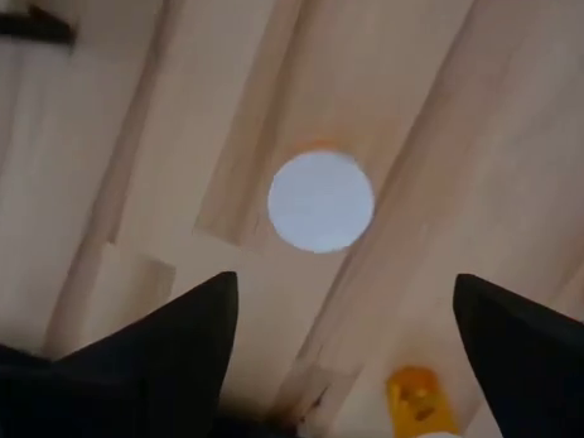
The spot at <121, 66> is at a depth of 22.4 cm.
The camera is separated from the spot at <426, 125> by 22.5 cm.
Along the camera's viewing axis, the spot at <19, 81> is 23.0 cm out.
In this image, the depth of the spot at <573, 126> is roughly 22.0 cm.
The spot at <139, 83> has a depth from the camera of 22.7 cm.
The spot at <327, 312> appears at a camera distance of 26.6 cm.
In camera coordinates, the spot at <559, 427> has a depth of 6.7 cm.
